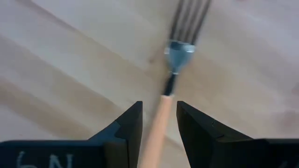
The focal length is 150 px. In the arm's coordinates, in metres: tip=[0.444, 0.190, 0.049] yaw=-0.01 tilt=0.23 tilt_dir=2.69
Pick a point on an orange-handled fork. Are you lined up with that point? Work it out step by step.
Orange-handled fork: at (164, 109)
Spot straight below the gripper: (168, 91)
Error right in the image ~ -0.004 m
Error up in the image ~ -0.021 m
Image right, in the arm's axes = (cos(yaw), sin(yaw)) = (cos(-0.01), sin(-0.01)) = (1.000, -0.010)
Image up, in the arm's axes = (-sin(yaw), cos(yaw)) = (0.010, 1.000)
Move = error right * image right + error up * image up = -0.004 * (1.000, -0.010) + (-0.021) * (0.010, 1.000) = (-0.004, -0.021) m
Goal = tip + move = (0.444, 0.190) + (-0.004, -0.021) = (0.440, 0.169) m
Distance to move = sqrt((-0.004)**2 + (-0.021)**2) = 0.021 m
Lined up (within 0.02 m)? 0.021 >= 0.02, so no
